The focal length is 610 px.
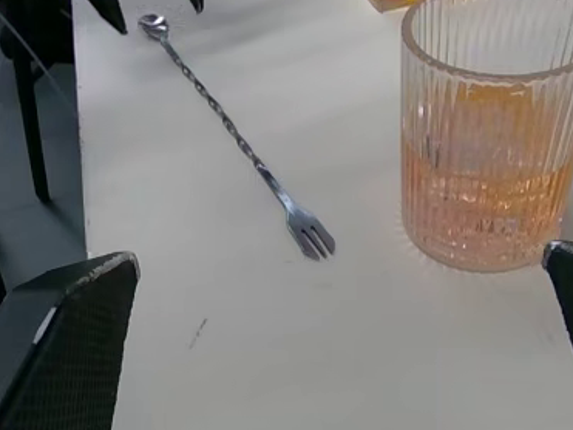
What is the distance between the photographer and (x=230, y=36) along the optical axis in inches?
15.97

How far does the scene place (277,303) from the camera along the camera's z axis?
0.257m

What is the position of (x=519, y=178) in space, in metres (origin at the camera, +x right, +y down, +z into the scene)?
(0.082, -0.013, 0.214)

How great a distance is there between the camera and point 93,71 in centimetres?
39.9

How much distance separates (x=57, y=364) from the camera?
69 mm

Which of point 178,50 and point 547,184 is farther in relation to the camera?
point 178,50

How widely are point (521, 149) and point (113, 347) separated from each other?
0.162m

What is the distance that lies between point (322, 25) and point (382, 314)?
0.228 m

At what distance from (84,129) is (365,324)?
0.212 metres

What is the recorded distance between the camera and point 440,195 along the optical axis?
0.756 ft

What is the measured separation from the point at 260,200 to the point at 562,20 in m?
0.153

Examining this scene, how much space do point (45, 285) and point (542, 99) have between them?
0.167 m

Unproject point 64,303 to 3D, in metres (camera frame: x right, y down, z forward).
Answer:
(-0.027, 0.011, 0.073)

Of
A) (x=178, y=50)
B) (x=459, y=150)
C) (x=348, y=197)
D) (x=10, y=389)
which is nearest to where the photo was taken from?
(x=10, y=389)

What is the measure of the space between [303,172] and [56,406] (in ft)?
0.809

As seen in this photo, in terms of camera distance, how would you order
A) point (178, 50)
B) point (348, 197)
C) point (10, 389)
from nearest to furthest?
point (10, 389) < point (348, 197) < point (178, 50)

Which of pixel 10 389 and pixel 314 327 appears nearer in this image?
pixel 10 389

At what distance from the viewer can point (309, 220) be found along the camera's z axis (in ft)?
0.939

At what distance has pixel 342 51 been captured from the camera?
14.96 inches

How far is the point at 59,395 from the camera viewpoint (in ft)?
0.227

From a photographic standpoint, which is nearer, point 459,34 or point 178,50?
point 459,34

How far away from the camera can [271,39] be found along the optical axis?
39.7 cm

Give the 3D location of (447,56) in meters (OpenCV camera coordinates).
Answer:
(0.063, -0.062, 0.238)
